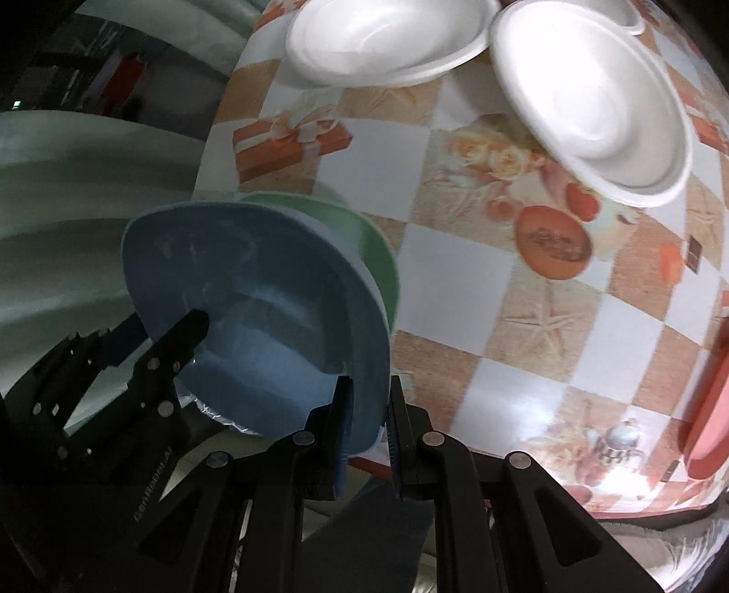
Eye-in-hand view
Please compute the straight-line distance between the green bowl at (365,233) and the surface at (265,124). Measure in centimeters. Tell me briefly. -> Just about 11.5 centimeters.
I wonder if the surface at (290,490) is further away from the camera than the green bowl at (365,233). -> No.
What is the depth value of the surface at (571,209)? Measure in centimeters. Tell me briefly. -> 12.1 centimeters.
Of the surface at (407,307) and the surface at (320,268), which lies nearer to the camera? Tell me briefly. -> That's the surface at (320,268).
